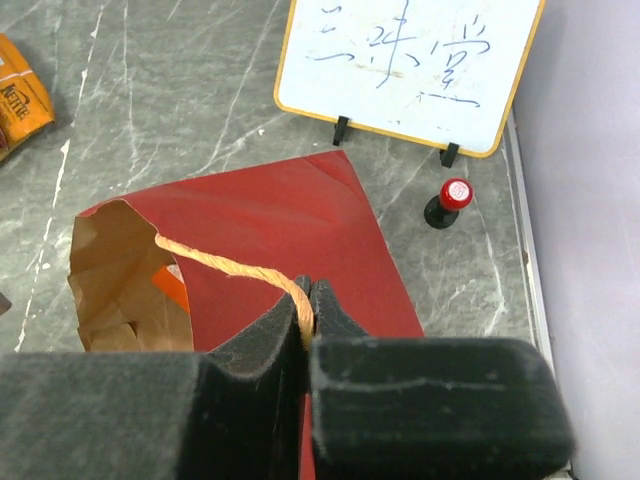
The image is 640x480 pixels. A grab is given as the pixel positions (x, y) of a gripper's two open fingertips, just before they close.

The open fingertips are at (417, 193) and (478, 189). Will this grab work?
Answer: Yes

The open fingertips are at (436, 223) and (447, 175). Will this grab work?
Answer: Yes

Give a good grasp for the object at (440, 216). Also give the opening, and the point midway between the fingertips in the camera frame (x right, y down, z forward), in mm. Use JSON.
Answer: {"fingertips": [[430, 188], [467, 217]], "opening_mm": 56, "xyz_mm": [144, -41, 468]}

